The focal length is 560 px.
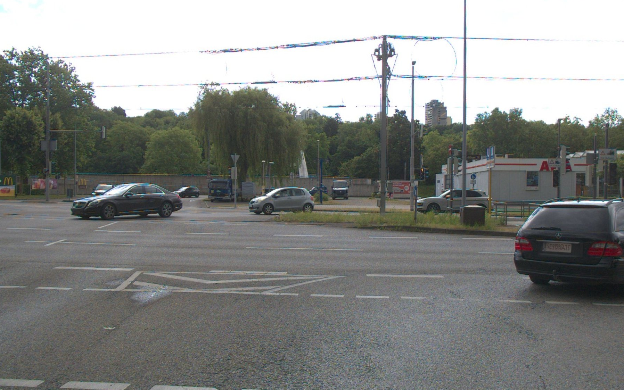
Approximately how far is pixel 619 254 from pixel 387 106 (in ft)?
61.6

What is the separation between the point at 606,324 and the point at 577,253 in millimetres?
1613

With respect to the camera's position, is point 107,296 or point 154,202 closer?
point 107,296

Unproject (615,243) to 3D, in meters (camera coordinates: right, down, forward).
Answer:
(4.41, 0.67, 8.04)

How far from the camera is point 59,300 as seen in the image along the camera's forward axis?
792 cm

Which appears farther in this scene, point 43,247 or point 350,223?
point 350,223

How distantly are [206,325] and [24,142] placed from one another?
56.2 metres

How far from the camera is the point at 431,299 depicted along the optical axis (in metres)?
8.22

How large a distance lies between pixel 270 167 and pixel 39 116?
2621cm

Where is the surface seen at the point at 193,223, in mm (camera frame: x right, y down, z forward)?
(-4686, 1078, 22335)

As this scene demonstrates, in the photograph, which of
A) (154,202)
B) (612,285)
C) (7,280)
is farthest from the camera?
(154,202)

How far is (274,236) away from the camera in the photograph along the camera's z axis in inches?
699

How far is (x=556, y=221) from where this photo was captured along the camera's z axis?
30.5ft

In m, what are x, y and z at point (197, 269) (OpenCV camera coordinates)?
(-2.23, 1.38, 11.00)

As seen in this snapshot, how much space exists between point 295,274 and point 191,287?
2.21m

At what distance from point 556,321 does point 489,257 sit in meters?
6.64

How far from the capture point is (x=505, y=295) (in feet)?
28.7

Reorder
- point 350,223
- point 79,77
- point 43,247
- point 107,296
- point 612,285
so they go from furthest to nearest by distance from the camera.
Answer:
point 79,77
point 350,223
point 43,247
point 612,285
point 107,296

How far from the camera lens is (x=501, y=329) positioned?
257 inches

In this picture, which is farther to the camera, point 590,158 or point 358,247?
point 590,158

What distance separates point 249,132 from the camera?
69088 millimetres

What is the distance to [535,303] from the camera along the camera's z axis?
320 inches

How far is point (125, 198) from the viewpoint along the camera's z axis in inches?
977
